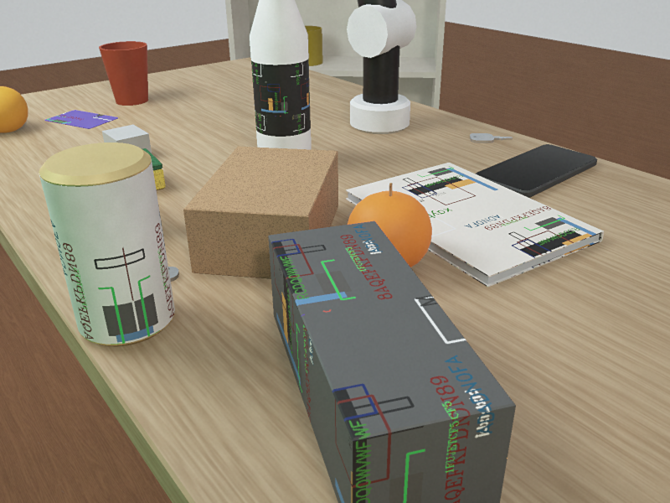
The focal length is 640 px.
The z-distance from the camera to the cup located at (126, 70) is 0.90 m.
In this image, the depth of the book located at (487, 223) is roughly 0.56 m.
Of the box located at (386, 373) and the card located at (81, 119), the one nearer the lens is the box.
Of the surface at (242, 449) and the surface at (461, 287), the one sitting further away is the surface at (461, 287).
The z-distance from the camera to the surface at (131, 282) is 0.40 m.
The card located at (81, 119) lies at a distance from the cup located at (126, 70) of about 0.10 m.
